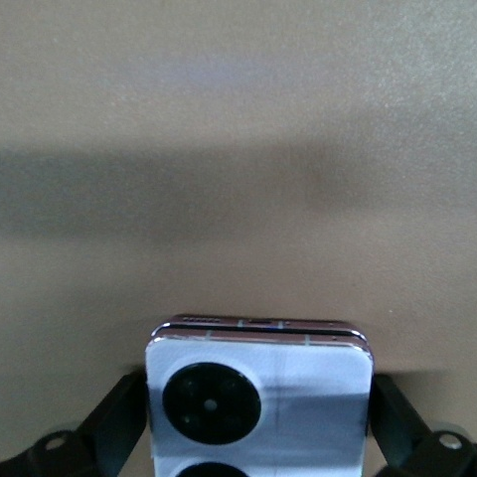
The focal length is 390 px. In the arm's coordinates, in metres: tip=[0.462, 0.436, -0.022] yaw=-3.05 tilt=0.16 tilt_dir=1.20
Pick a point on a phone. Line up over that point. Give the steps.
Phone: pixel (255, 397)
Spot straight below the gripper: (258, 380)
Error right in the image ≈ 0.005 m
Error up in the image ≈ 0.023 m, ignoring height (the point only appears below the landing spot because of the viewpoint)
Image right, in the arm's axes = (cos(yaw), sin(yaw)) = (cos(-3.05), sin(-3.05)) = (-0.996, -0.091)
Image up, in the arm's axes = (-sin(yaw), cos(yaw)) = (0.091, -0.996)
Move = error right × image right + error up × image up = 0.005 × (-0.996, -0.091) + 0.023 × (0.091, -0.996) = (-0.003, -0.023) m
Target = tip + move = (0.462, 0.436) + (-0.003, -0.023) = (0.459, 0.413) m
Length of the move = √((-0.003)² + (-0.023)²) = 0.023 m
Lined up to begin with (within 0.02 m)? 0.023 ≥ 0.02, so no
